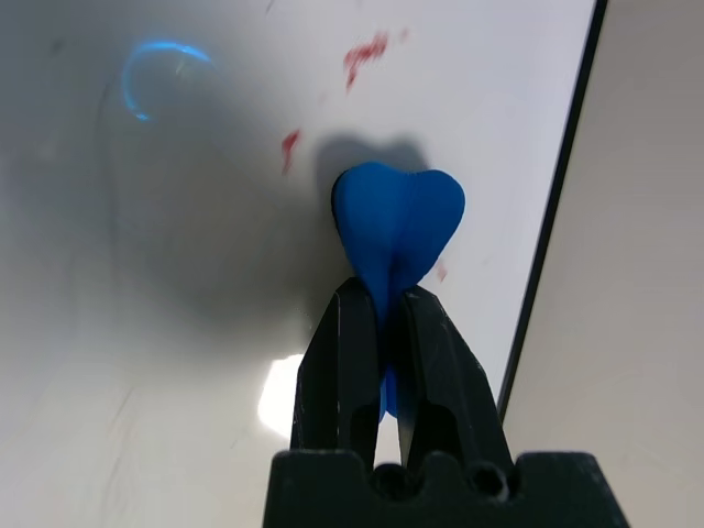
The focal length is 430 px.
Determine whether the blue eraser at x=388, y=226 is positioned farther from the camera than the point at x=350, y=436. Reply YES or NO. YES
Looking from the camera, how much further away is the point at x=389, y=180 than the point at x=420, y=330 in m? Reply in plain English. Compared with the point at x=420, y=330, the point at x=389, y=180 is farther from the lens by 0.022 metres.
Calculate the distance from the blue eraser at x=388, y=226 to the point at x=350, y=436. (in m) Reply in plain English. Taking depth into account, the blue eraser at x=388, y=226 and the point at x=350, y=436 are 0.059 metres apart.
Work out how far the point at x=23, y=67 is from the point at x=389, y=180. (in m) Reply in plain English. Measured point to point, the point at x=23, y=67 and the point at x=389, y=180 are 0.082 metres apart.
Quick one: depth of the point at x=167, y=32 in m? Reply in plain English. The picture puts the point at x=167, y=32 at a depth of 0.091 metres.
So is the point at x=113, y=133 further from the camera than 0.04 metres, would you say? Reply YES or NO. YES
Distance, the point at x=113, y=133 to the point at x=120, y=79 in m? Reply in plain English. The point at x=113, y=133 and the point at x=120, y=79 are 0.011 metres apart.
What is the distance between the camera and the point at x=23, y=67 in m? Reply in plain English. In camera coordinates, the point at x=23, y=67 has a depth of 0.081 metres.
